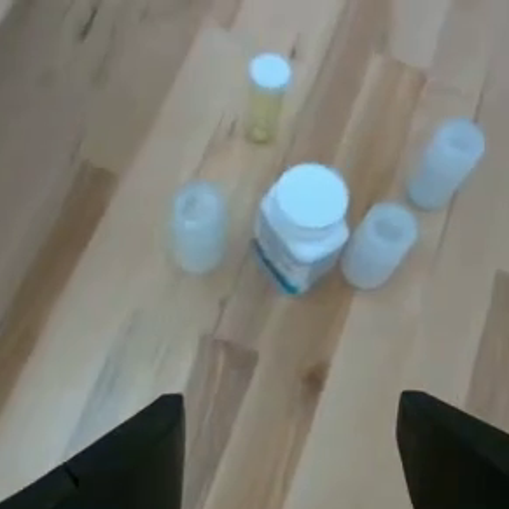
When the white labelled bottle at pixel [453, 151] is moved to the white medicine bottle at pixel [301, 233], does it go right or left in the photo?
Answer:
left
To reach the small yellow bottle at pixel [271, 72], does the white labelled bottle at pixel [453, 151] need to go left or right, judging by the image?
Answer:
left
For grasp planning: is the width of the white labelled bottle at pixel [453, 151] less than 2 inches?
Answer:
yep
Up or down in the image: which way must the white medicine bottle at pixel [301, 233] move to reach the white labelled bottle at pixel [453, 151]?
Answer:
up
To get the white medicine bottle at pixel [301, 233] to the small yellow bottle at pixel [271, 72], which way does it have to go in the frame: down or up?
Answer:
up
